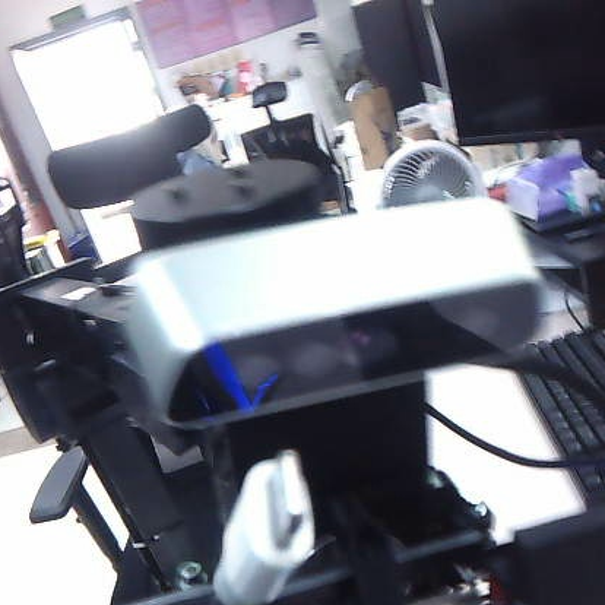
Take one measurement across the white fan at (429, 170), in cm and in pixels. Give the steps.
Physical size ≈ 17.8 cm
Endpoints: (384, 176), (473, 165)
Size in pixels = √((473 - 384)² + (176 - 165)²) = 90 px
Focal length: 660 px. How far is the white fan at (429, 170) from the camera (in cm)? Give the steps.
Depth = focal length · physical size / size in pixels = 660 · 17.8 / 90 = 130.5 cm
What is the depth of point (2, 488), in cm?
360.8
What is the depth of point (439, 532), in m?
0.164
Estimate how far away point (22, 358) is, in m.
0.462
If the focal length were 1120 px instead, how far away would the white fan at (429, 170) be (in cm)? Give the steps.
Depth = focal length · physical size / size in pixels = 1120 · 17.8 / 90 = 221.5 cm
